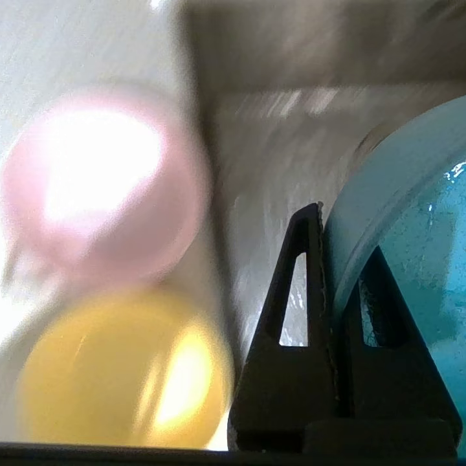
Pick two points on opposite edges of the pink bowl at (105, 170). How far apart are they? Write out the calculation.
Real size ≈ 15.4 cm
Edges: (105, 90), (105, 287)
Size in the image = 287 - 90 = 197 px
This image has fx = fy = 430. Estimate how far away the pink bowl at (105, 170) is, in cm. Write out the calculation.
Distance from the camera = focal length × real size / size in the image = 430 × 15.4 / 197 = 33.6 cm
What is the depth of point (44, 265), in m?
0.303
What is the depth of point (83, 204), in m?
0.326
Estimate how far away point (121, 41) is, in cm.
34.0
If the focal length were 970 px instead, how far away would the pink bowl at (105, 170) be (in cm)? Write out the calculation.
Distance from the camera = focal length × real size / size in the image = 970 × 15.4 / 197 = 75.8 cm
